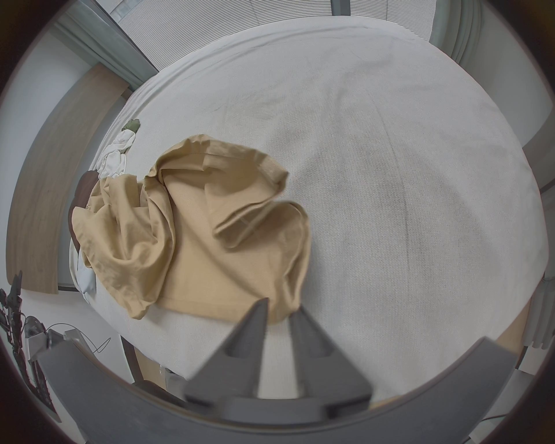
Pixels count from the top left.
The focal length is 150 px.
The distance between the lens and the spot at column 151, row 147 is 25.9 cm.
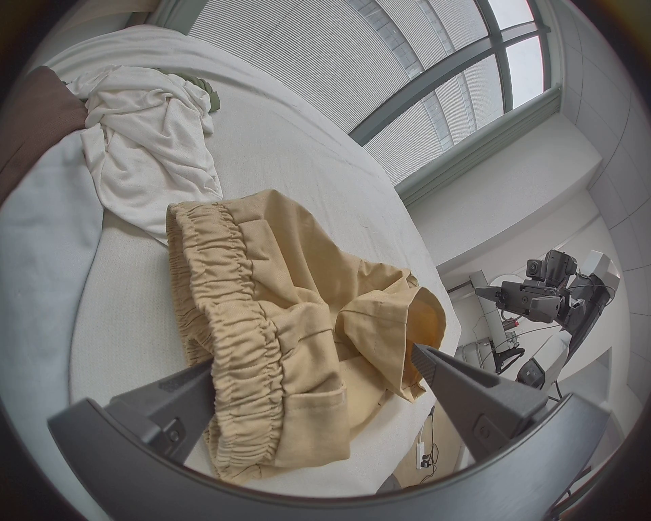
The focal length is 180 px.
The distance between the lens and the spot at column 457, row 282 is 207.9 cm.
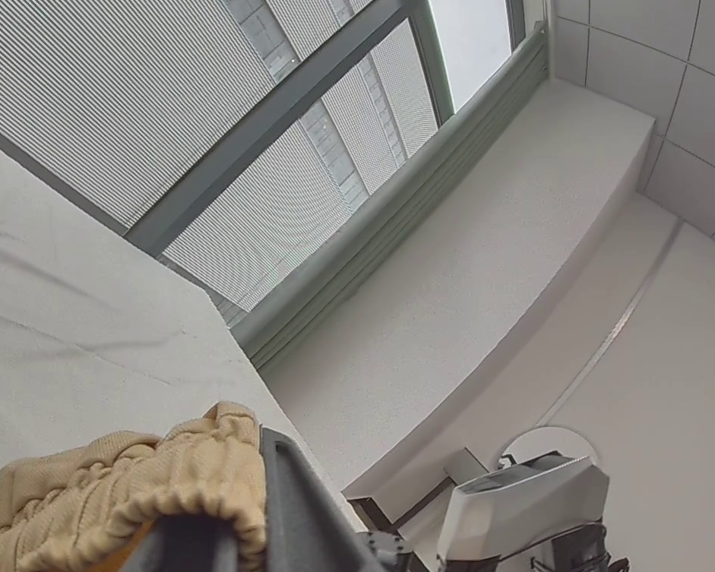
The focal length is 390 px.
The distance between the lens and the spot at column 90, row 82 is 90.5 cm.
